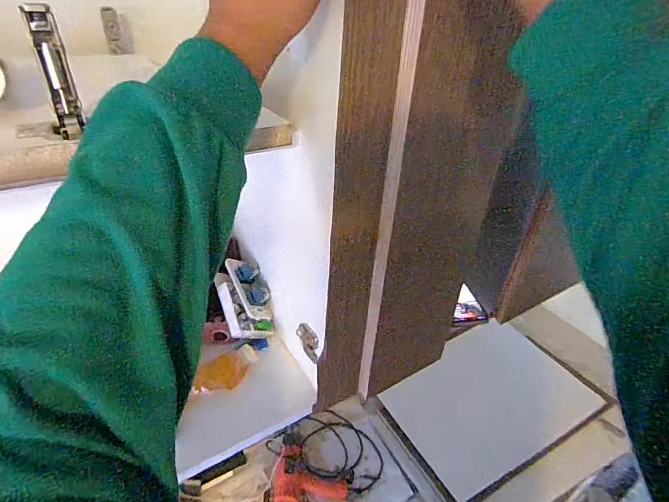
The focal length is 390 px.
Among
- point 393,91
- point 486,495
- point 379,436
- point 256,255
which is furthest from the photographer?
point 379,436

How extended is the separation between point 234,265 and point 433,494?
84.6 cm

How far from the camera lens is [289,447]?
3.615ft

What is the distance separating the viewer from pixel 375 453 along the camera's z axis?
1120mm

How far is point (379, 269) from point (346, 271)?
0.134ft

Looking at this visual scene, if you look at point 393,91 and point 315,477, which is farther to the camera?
point 315,477

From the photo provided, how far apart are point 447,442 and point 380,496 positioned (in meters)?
0.233

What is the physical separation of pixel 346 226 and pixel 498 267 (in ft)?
1.353

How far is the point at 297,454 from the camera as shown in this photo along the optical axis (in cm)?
109.5

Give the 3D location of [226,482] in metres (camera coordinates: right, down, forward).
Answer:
(-0.288, 0.617, 1.044)

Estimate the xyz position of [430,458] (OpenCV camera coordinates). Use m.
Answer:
(0.269, 0.579, 1.094)

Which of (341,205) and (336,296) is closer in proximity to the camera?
(341,205)

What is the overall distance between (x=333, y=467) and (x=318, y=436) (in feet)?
0.301

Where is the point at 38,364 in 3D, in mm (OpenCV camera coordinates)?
(-129, 49, 170)

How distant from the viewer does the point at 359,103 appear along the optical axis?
347mm

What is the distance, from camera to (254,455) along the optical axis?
1.092 metres

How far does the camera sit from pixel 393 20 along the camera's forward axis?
325 millimetres

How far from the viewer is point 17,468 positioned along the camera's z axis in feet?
0.516

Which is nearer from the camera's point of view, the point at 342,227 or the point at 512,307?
the point at 342,227

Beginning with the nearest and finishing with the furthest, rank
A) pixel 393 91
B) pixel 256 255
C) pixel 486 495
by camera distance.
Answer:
pixel 393 91, pixel 256 255, pixel 486 495

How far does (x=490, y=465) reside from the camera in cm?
102.6

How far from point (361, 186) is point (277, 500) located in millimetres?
956

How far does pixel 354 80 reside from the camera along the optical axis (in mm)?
333
